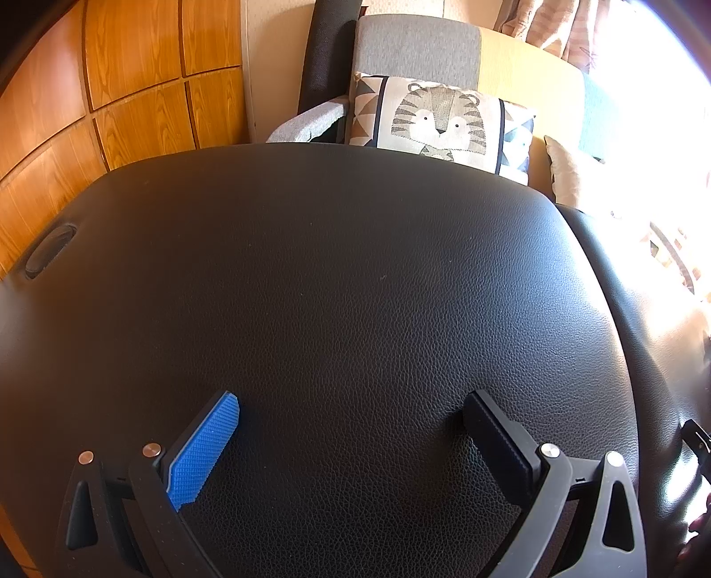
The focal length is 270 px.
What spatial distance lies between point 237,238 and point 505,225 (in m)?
0.222

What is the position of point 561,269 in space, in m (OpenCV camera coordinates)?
(0.179, -0.037, 0.181)

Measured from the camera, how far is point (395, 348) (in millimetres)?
135

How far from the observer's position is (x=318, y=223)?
194mm

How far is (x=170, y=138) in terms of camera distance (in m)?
0.506

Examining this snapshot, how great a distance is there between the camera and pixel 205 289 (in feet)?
0.507

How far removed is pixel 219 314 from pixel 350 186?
0.158 metres

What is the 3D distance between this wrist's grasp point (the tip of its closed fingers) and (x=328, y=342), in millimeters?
23

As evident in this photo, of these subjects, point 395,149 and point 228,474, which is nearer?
point 228,474

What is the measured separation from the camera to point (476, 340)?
13.9 centimetres

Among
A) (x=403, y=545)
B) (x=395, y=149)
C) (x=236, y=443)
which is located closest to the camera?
(x=403, y=545)

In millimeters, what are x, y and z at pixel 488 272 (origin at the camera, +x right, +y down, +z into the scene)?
(95, -27, 170)

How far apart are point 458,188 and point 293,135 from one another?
45.1 cm

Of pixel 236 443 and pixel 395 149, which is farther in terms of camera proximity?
pixel 395 149

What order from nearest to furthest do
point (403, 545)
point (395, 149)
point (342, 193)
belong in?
1. point (403, 545)
2. point (342, 193)
3. point (395, 149)

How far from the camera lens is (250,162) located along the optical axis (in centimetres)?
26.3

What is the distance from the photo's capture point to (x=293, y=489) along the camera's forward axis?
93 millimetres

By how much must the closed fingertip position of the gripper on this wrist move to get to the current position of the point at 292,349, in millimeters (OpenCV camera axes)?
(-28, -16, 3)

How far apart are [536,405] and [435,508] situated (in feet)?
0.250

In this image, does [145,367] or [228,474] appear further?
[145,367]

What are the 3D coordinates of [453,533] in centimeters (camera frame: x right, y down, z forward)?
(4.1, 8.9, 7.8)

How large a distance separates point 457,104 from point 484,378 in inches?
28.83

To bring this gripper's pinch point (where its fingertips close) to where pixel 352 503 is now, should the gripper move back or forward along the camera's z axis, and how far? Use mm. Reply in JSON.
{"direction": "back", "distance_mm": 40}

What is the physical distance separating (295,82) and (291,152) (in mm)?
899

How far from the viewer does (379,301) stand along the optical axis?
0.500 feet

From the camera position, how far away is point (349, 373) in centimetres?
12.6

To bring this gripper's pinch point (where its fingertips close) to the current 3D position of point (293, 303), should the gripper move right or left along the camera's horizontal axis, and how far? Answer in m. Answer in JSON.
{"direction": "left", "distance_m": 0.031}
